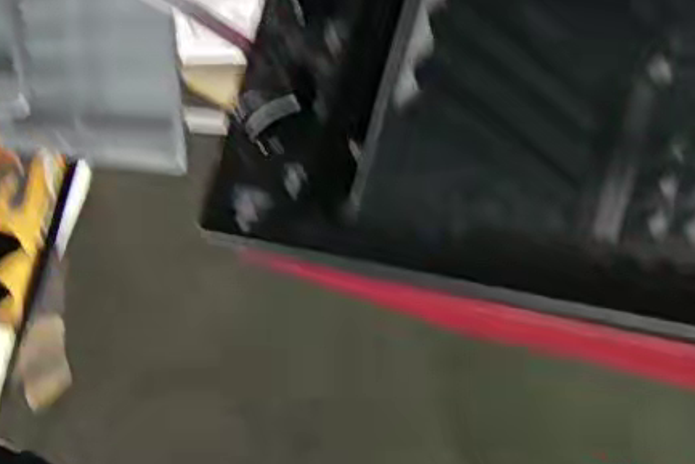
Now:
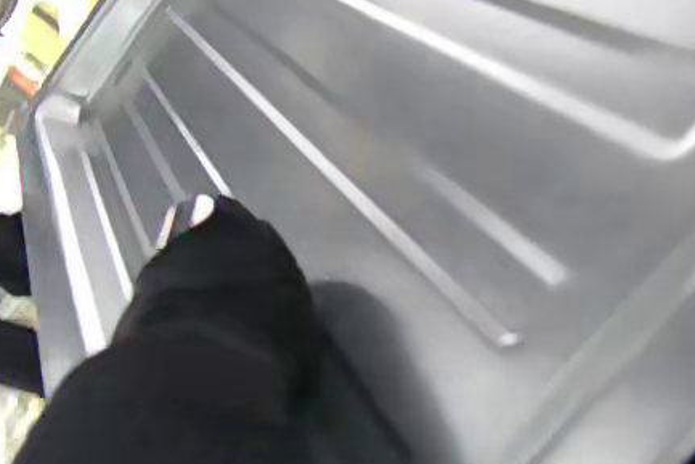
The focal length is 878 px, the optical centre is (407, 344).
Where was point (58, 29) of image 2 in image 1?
out of view
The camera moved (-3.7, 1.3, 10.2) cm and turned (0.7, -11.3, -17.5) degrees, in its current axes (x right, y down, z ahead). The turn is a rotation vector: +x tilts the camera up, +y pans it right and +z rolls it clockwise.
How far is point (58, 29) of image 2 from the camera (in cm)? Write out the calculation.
Match in image 1: out of view, so can't triangulate
Depth: about 294.0 cm
